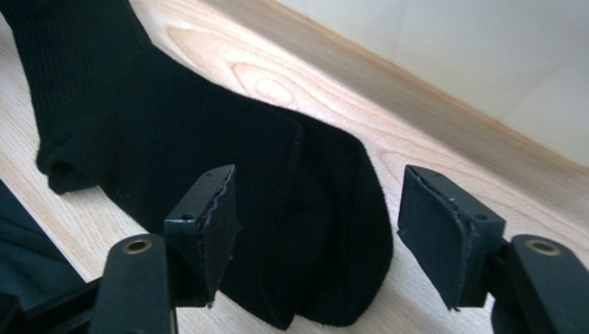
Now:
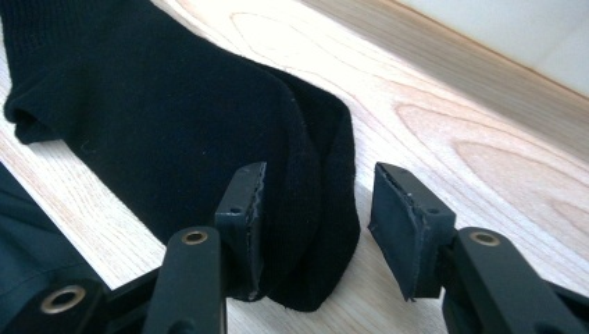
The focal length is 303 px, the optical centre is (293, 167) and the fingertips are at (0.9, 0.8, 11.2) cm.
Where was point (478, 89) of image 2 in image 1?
[452, 138]
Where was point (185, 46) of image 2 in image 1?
[204, 94]
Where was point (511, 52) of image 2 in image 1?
[480, 106]
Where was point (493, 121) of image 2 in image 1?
[466, 167]
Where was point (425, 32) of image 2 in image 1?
[405, 85]
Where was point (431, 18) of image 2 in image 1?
[410, 73]
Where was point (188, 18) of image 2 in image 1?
[199, 70]
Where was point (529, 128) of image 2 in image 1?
[497, 174]
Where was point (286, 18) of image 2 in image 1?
[282, 70]
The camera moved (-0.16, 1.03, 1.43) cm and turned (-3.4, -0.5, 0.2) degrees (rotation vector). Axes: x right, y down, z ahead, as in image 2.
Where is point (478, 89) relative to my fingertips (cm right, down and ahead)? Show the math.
Match in image 1: (452, 138)
Lens distortion: small
With the camera's turn undone = (452, 138) rotated by (3.4, 0.5, -0.2) degrees = (456, 119)
Disparity in y = 119 - 89 = 30 px
Pixels from centre = 119 - 167 = -48 px
Depth = (focal length × move down - pixels from centre × move ahead) / disparity = (303 × 1.03 - (-48) × 1.43) / 30 = (312.09 - (-68.64)) / 30 = 380.73 / 30 = 12.7 cm
Right of the camera = (x - centre x) × depth / focal length = (478 - 293) × 12.7 / 303 = 7.8 cm
Down from the camera = (y - centre y) × depth / focal length = (89 - 167) × 12.7 / 303 = -3.3 cm
From the fingertips = (right, down, depth) - fingertips = (7.8, -3.3, 12.7) - (0.9, 0.8, 11.2) = (6.9, -4.1, 1.5) cm
Between the fingers? no
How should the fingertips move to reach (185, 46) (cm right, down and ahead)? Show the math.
Match in image 1: (204, 94)
Lens distortion: small
With the camera's turn undone = (204, 94) rotated by (3.4, 0.5, -0.2) degrees = (205, 75)
Disparity in y = 75 - 46 = 29 px
Pixels from centre = 75 - 167 = -92 px
Depth = (focal length × move down - pixels from centre × move ahead) / disparity = (303 × 1.03 - (-92) × 1.43) / 29 = (312.09 - (-131.56)) / 29 = 443.65 / 29 = 15.3 cm
Right of the camera = (x - centre x) × depth / focal length = (185 - 293) × 15.3 / 303 = -5.5 cm
Down from the camera = (y - centre y) × depth / focal length = (46 - 167) × 15.3 / 303 = -6.1 cm
From the fingertips = (right, down, depth) - fingertips = (-5.5, -6.1, 15.3) - (0.9, 0.8, 11.2) = (-6.4, -6.9, 4.1) cm
Between the fingers? no
